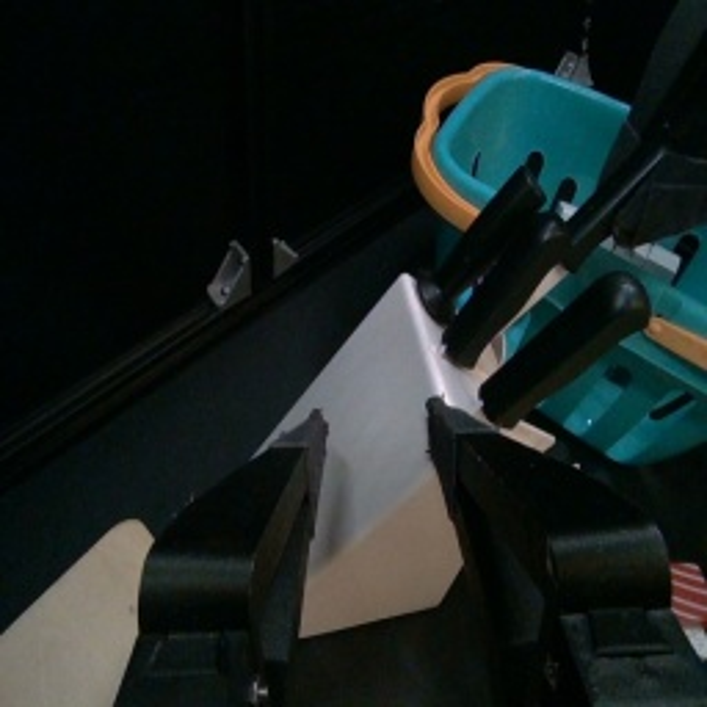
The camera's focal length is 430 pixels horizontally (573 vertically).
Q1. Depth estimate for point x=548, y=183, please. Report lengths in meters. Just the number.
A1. 0.309

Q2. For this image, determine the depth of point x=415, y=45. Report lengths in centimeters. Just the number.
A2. 30.6

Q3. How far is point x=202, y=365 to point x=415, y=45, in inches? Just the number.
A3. 8.8

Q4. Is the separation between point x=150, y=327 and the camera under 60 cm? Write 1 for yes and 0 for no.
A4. 1

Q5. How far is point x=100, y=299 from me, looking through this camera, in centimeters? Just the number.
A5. 23.6

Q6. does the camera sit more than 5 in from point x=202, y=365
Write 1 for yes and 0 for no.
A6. 1

